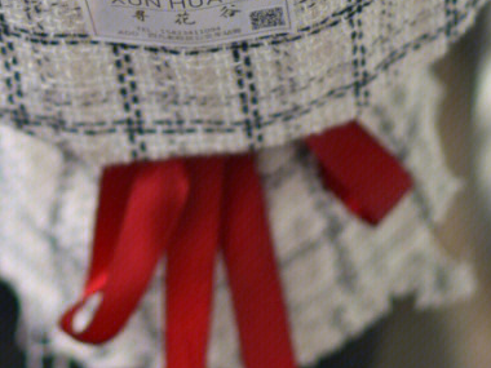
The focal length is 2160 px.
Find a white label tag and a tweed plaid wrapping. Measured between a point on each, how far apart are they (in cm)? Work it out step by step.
White label tag: pixel (190, 13), depth ~ 84.7 cm
Tweed plaid wrapping: pixel (166, 92), depth ~ 89.7 cm
Gap across the image ~ 3.5 cm
Depth gap = 89.7 - 84.7 = 5.0 cm
Total distance = sqrt(gap across the image**2 + depth gap**2) = sqrt(3.5**2 + 5.0**2) = 6.1 cm
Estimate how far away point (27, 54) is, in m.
0.888
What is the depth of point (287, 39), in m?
0.873
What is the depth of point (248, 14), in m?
0.851
